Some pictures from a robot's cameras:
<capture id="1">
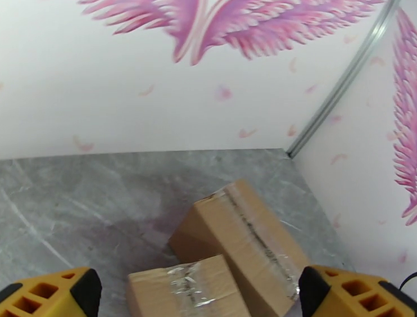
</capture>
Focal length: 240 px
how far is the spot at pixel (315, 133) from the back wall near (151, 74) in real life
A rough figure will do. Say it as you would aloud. sixty-nine centimetres
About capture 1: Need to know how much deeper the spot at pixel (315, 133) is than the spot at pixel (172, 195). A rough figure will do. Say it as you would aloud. thirty-one centimetres
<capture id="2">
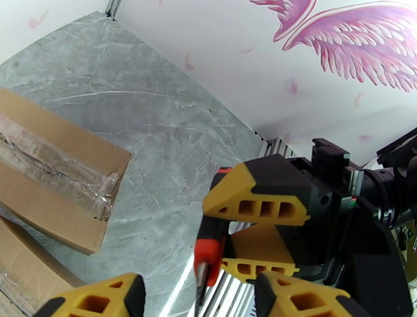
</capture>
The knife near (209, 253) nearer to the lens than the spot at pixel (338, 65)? yes
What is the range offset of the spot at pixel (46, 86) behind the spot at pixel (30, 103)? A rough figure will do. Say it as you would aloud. eighteen centimetres
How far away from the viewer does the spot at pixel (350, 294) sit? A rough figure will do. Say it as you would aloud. eight centimetres
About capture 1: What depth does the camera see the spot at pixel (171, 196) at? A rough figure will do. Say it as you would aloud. fifty-six centimetres
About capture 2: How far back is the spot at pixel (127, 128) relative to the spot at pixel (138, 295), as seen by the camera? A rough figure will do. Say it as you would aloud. forty-one centimetres
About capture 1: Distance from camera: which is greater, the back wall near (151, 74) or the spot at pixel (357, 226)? the spot at pixel (357, 226)
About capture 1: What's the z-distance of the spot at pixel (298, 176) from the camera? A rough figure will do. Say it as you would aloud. eighty-five centimetres
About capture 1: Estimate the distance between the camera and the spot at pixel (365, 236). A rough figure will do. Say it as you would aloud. sixty-eight centimetres
